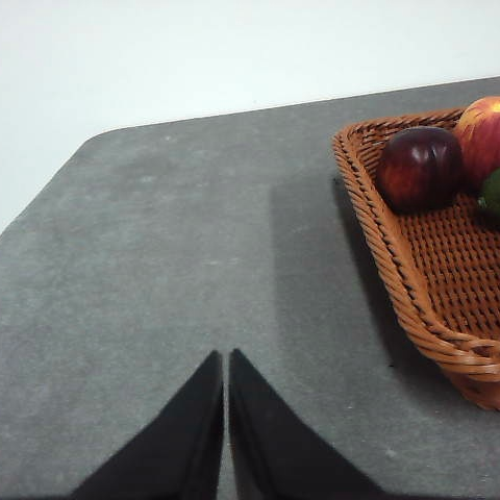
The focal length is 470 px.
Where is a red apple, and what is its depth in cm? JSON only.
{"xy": [419, 169], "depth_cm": 34.2}
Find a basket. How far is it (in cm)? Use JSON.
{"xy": [446, 266], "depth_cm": 31.3}
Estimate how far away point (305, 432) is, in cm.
8.3
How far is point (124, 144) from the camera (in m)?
0.704
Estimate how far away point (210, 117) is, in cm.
72.9
